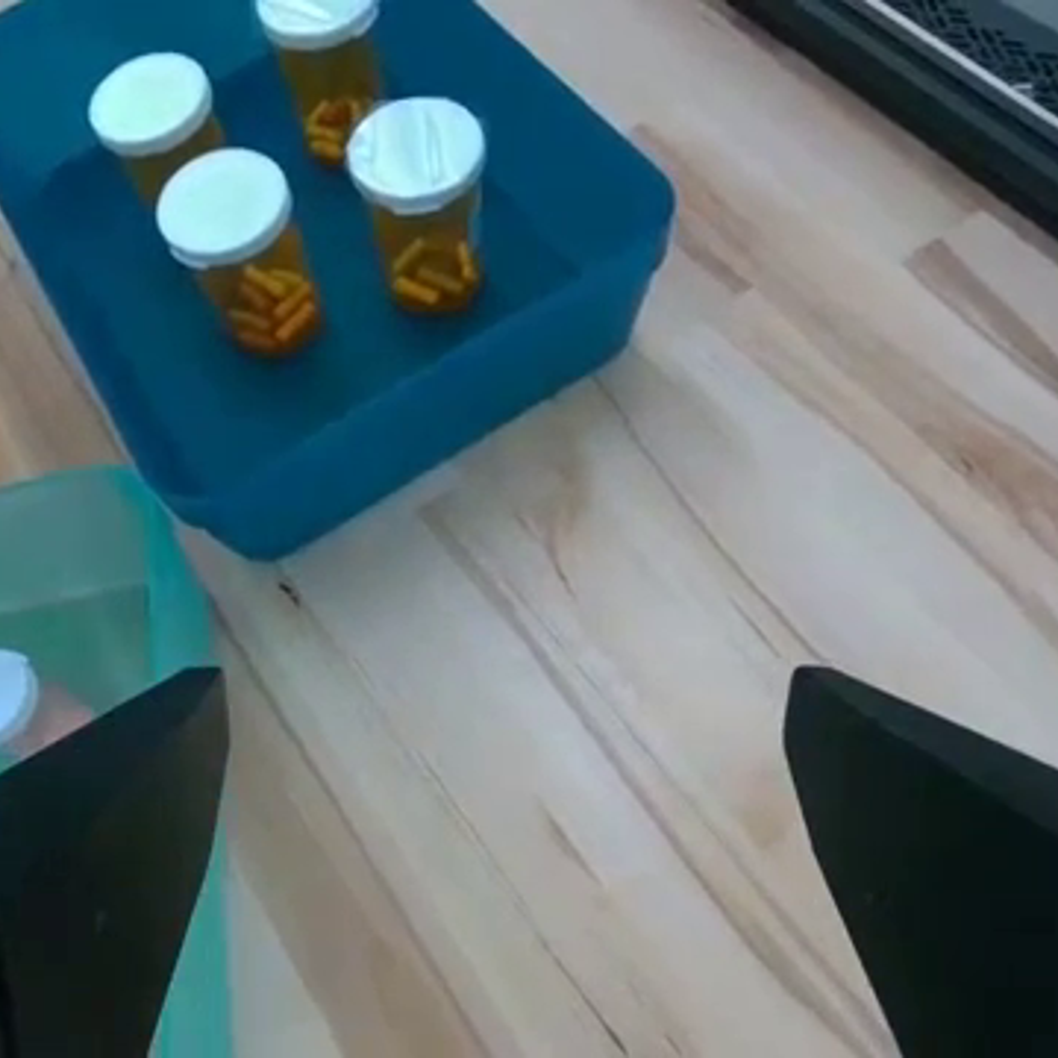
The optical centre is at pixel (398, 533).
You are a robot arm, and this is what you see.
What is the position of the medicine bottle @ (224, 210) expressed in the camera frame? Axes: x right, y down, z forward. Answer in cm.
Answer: (-6.1, -11.1, 31.7)
